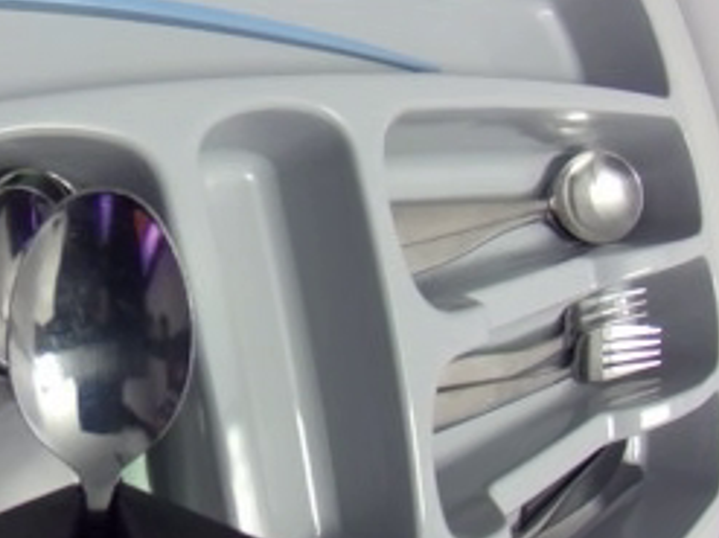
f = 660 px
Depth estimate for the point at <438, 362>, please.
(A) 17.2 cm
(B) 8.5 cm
(A)
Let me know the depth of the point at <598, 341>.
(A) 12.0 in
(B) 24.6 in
(A)
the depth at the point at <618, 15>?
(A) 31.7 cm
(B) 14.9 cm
(A)
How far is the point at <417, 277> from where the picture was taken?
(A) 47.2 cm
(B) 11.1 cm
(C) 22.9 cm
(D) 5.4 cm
(C)
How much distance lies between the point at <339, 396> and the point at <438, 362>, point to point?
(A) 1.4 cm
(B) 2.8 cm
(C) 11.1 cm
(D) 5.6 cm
(B)
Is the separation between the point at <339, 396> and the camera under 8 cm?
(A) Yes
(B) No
(B)
